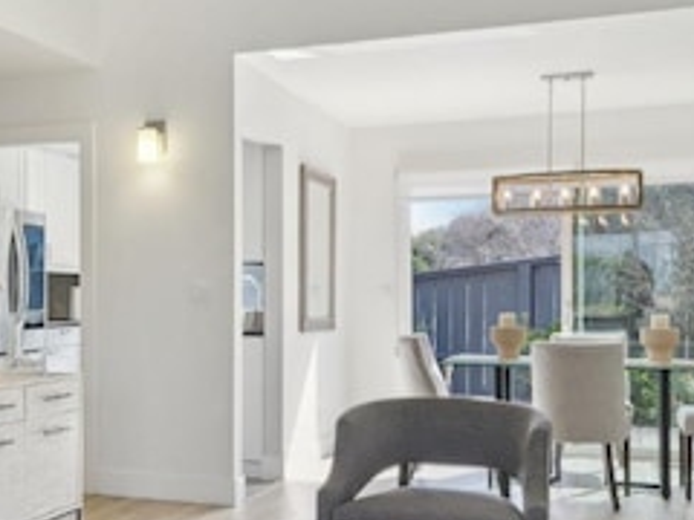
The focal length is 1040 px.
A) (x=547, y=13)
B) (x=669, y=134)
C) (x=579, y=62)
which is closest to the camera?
(x=547, y=13)

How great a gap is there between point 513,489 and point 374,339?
2.08 m

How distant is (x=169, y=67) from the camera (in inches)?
214

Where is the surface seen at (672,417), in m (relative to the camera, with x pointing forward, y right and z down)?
(6.44, 1.89, 0.94)

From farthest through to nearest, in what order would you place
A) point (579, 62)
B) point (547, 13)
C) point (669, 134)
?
point (669, 134) > point (579, 62) > point (547, 13)

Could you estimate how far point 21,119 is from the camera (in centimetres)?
566

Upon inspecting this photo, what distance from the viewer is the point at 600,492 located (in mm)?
5911

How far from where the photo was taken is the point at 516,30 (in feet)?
16.6

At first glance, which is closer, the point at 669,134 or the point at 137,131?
the point at 137,131

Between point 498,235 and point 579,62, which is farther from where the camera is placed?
point 498,235

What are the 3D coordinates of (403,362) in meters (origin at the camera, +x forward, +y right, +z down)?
(6.13, 0.31, 0.60)

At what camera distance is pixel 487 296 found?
792cm

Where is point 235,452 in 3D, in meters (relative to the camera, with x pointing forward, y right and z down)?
(5.36, -0.58, 1.00)

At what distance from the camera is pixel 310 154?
22.7ft

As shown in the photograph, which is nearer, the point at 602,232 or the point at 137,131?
the point at 137,131

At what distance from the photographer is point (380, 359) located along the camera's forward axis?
7.89 metres

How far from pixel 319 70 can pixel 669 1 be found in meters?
1.90

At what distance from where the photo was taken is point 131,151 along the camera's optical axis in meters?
5.52

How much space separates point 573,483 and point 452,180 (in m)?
2.49

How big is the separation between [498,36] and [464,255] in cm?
298

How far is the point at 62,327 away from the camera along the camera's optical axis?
7.35 m

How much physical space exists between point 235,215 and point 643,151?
3197mm

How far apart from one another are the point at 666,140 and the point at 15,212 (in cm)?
433
